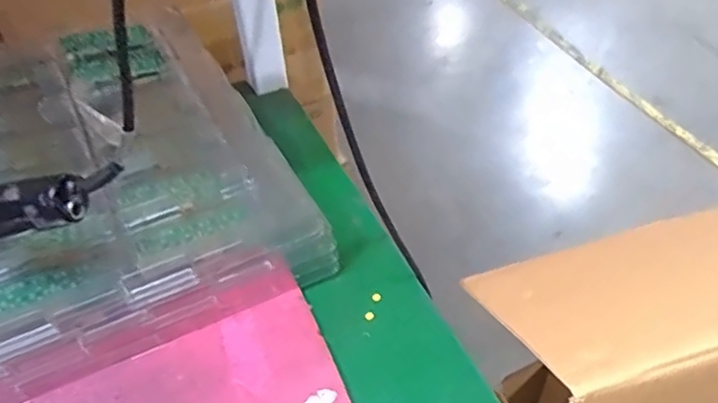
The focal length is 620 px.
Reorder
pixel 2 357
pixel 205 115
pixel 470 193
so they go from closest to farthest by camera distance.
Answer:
pixel 2 357, pixel 205 115, pixel 470 193

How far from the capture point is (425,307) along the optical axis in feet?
1.72

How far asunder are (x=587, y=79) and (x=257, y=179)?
183.0 cm

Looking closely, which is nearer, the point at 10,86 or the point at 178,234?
the point at 178,234

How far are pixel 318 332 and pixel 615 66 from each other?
6.450ft

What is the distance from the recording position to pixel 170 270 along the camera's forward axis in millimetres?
489

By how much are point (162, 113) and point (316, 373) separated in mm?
347

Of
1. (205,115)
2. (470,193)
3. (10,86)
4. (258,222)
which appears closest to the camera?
(258,222)

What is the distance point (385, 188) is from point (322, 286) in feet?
3.43

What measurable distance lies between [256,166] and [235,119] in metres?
0.08

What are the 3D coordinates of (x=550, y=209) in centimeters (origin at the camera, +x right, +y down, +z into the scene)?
(56.4, 2.7, 176.4)

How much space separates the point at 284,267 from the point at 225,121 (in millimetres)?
177

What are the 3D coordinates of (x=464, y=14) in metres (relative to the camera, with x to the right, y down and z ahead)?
(0.437, -0.751, 2.508)

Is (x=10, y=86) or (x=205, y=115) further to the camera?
(x=10, y=86)

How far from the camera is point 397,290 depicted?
0.54 m

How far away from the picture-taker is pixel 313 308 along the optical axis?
0.53m

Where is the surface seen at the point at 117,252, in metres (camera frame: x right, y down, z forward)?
(-0.200, 0.044, 0.536)

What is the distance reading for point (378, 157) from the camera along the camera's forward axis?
1.67 meters

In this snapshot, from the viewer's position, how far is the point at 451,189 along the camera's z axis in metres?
1.77

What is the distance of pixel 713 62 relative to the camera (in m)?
2.12

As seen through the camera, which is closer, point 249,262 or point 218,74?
point 249,262

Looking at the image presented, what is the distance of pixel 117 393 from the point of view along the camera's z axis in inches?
18.64

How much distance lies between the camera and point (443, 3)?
2.53m
